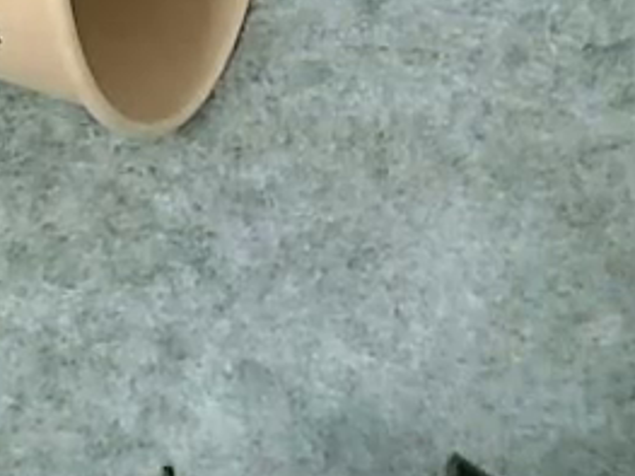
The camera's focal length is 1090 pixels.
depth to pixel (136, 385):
183 mm
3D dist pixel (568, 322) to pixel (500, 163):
32 mm
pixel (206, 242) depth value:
192 mm
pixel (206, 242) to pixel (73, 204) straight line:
26 mm
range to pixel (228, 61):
206 mm
